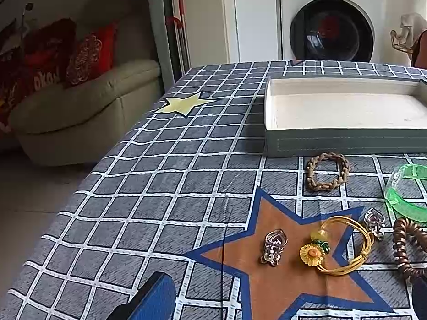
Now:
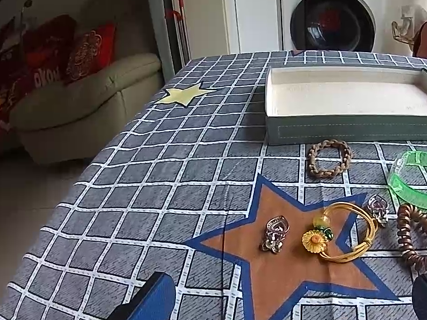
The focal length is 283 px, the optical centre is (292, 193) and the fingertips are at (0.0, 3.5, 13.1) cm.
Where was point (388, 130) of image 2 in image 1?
[386, 143]
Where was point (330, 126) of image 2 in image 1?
[328, 139]
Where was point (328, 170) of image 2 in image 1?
[326, 184]
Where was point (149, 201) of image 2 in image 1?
[150, 212]
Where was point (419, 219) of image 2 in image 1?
[414, 233]
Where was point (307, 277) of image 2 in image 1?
[305, 289]
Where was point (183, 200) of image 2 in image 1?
[183, 212]
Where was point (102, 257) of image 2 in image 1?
[104, 267]
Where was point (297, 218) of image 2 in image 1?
[295, 231]
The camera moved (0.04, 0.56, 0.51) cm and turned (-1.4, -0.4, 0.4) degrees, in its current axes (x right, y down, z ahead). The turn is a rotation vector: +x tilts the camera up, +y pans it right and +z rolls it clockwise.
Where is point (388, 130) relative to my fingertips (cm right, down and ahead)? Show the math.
Match in image 1: (386, 143)
Lens distortion: small
Without the rotation = (386, 143) rotated by (1.4, 0.4, -0.4) degrees = (388, 135)
Parallax in y = 135 − 130 = 5 px, too small to triangulate
Estimated depth ≈ 30.9 cm
Right of the camera ≈ 11.2 cm
Down from the camera ≈ -7.2 cm
From the fingertips = (right, down, depth) − fingertips = (11.2, -7.2, 30.9) − (0.0, 3.5, 13.1) = (11.2, -10.7, 17.8) cm
Between the fingers? no
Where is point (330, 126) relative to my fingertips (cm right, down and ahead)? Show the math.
Match in image 1: (328, 139)
Lens distortion: small
Without the rotation = (328, 139) rotated by (1.4, 0.4, -0.4) degrees = (330, 131)
Parallax in y = 131 − 126 = 5 px, too small to triangulate
Estimated depth ≈ 30.4 cm
Right of the camera ≈ 4.2 cm
Down from the camera ≈ -7.3 cm
From the fingertips = (right, down, depth) − fingertips = (4.2, -7.3, 30.4) − (0.0, 3.5, 13.1) = (4.2, -10.8, 17.3) cm
Between the fingers? no
